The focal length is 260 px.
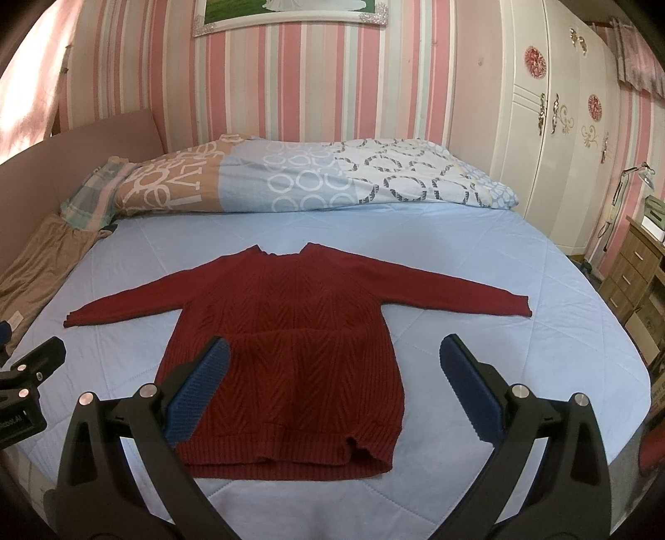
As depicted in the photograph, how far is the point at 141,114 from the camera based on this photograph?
124.2 cm

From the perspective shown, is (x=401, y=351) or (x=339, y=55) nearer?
(x=401, y=351)

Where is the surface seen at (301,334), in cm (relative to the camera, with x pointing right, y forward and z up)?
(-4.8, 38.2, -10.5)

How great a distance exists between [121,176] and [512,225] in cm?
180.5

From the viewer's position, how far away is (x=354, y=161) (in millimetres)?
1008

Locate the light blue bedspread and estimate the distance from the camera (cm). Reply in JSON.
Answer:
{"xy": [457, 258], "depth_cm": 67.3}

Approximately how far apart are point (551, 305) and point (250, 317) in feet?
2.46

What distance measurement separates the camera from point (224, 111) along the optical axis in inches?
57.83

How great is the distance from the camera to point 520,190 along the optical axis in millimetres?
1261

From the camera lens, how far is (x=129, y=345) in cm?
38.3

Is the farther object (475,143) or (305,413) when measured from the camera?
(475,143)

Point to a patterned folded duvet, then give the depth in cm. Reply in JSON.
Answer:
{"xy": [299, 179], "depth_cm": 87.1}

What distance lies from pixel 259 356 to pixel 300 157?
33.62 inches

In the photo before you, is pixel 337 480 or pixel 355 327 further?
pixel 355 327

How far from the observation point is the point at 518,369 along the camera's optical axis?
0.37 m

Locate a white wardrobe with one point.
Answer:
(561, 137)

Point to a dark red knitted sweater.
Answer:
(291, 332)

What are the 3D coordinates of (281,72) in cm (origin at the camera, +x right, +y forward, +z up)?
(-34.7, 134.8, 130.9)

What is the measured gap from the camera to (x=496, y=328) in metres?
0.46

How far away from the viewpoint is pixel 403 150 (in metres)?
1.18

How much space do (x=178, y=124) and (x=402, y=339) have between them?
2033mm
